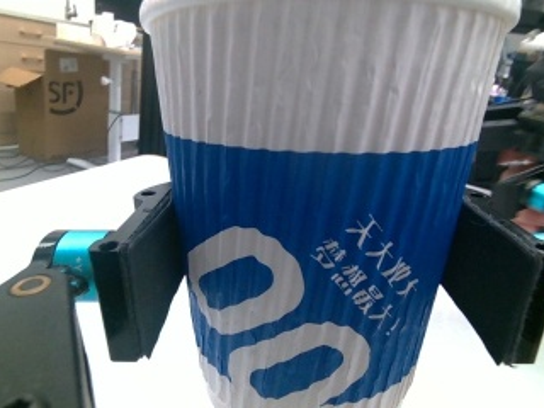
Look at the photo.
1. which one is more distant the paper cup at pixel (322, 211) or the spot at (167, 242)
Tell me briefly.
My answer is the spot at (167, 242).
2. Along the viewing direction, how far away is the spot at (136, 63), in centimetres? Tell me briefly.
232.1 centimeters or so.
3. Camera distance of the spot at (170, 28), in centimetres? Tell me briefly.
6.4 centimeters, roughly.
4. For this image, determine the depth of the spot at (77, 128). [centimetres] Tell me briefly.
It's about 233.8 centimeters away.
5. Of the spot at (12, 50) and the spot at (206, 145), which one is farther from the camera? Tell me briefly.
The spot at (12, 50), it's more distant.
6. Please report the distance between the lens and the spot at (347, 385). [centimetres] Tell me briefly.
8.1 centimeters from the camera.
